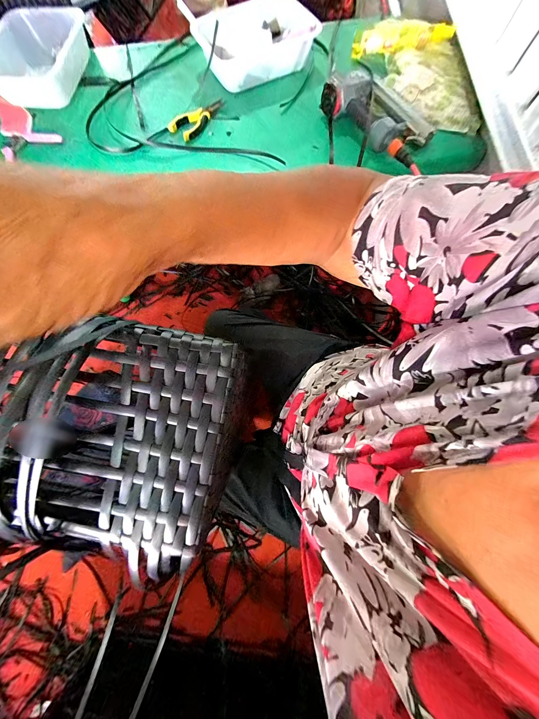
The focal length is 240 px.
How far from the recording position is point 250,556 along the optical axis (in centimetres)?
76.6

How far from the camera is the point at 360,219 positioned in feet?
0.686

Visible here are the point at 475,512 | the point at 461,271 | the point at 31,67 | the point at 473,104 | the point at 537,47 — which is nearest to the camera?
the point at 475,512

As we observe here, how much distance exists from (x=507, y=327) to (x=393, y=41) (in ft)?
2.881

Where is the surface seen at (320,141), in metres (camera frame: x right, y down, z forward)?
(0.121, -0.517, 0.578)

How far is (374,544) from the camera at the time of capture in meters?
0.189

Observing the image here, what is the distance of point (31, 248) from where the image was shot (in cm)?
7.4

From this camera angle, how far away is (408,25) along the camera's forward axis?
1.898ft

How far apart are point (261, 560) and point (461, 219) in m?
0.961

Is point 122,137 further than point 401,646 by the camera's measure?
Yes

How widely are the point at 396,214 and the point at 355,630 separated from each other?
32.8 centimetres

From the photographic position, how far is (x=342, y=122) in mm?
555

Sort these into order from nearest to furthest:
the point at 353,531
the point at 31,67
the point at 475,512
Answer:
the point at 475,512
the point at 353,531
the point at 31,67

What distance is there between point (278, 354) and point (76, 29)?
99.6 cm

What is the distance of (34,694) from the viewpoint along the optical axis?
2.347 ft

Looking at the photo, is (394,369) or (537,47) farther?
(537,47)

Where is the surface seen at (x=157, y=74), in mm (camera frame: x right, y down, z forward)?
(-285, -726, 620)

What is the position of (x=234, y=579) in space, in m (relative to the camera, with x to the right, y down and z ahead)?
(-0.108, 0.671, 0.744)

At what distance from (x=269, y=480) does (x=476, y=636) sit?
0.321 m

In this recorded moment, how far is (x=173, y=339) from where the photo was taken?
0.700 ft

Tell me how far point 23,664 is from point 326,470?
1244 millimetres

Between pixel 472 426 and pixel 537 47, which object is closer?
pixel 472 426

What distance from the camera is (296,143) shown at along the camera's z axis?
1.914ft
